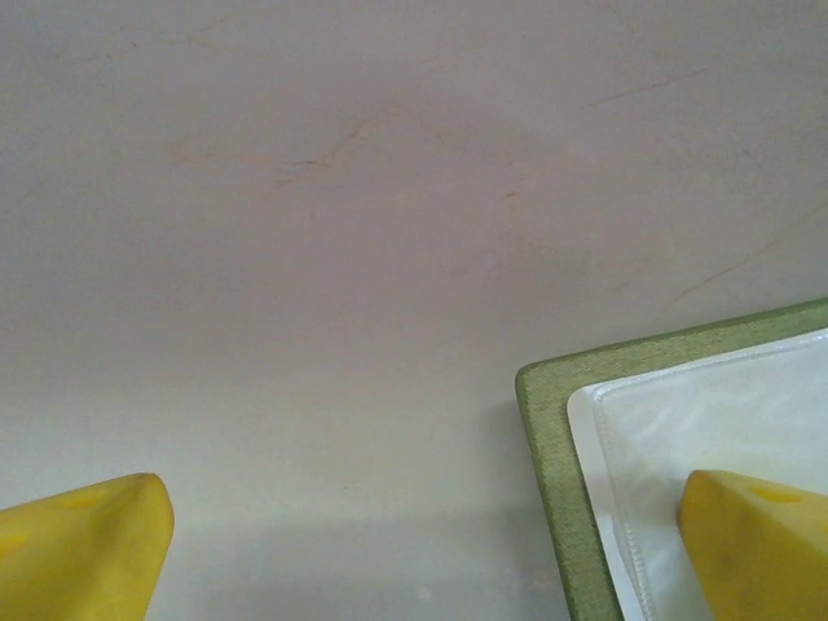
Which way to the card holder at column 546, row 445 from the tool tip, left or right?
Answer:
right
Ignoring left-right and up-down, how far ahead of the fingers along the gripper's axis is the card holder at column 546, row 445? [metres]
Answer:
0.016
